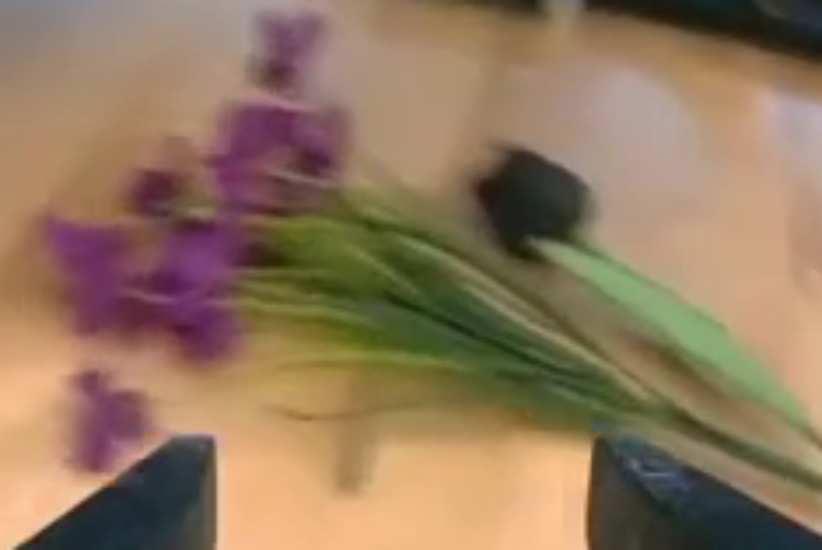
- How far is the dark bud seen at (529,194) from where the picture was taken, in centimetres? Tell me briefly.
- In this image, the depth of the dark bud seen at (529,194) is roughly 40.9 cm.
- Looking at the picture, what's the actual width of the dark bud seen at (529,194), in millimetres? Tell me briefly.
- For the dark bud seen at (529,194), the width is 38 mm.
